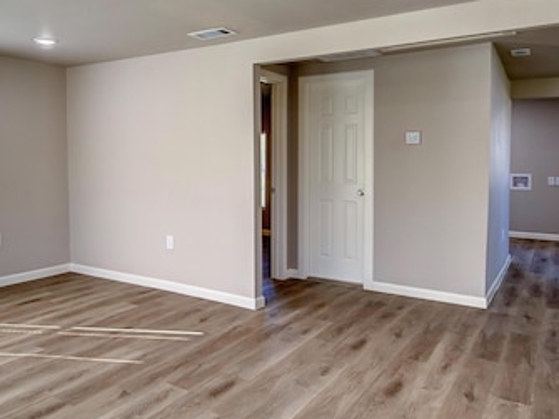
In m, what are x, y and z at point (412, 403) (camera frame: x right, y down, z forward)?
(0.69, 1.04, 2.96)

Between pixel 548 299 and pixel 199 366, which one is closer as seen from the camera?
pixel 199 366

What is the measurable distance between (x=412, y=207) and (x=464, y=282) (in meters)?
0.78

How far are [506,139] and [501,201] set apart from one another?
0.95 meters

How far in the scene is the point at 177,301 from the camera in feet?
15.1

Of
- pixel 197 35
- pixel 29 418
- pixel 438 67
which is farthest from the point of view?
pixel 438 67

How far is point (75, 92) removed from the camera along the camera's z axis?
207 inches

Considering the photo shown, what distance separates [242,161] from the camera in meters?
4.39

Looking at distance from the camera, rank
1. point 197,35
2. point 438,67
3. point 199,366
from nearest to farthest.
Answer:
1. point 199,366
2. point 197,35
3. point 438,67

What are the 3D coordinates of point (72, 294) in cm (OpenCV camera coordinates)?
(-203, 83, 464)

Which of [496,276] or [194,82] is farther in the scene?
[496,276]

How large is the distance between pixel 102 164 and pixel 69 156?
1.78ft

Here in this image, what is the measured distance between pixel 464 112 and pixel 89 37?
3396 millimetres

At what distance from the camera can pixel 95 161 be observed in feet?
17.2

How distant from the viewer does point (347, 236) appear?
17.7 ft

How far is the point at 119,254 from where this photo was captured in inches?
206

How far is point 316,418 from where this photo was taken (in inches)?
107

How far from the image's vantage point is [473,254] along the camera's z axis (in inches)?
187

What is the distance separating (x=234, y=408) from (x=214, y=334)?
109cm

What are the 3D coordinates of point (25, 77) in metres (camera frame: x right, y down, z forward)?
(-2.72, -1.41, 4.80)

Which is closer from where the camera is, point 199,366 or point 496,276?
point 199,366

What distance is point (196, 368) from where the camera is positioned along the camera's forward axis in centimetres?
322

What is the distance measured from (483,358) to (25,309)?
3580 mm
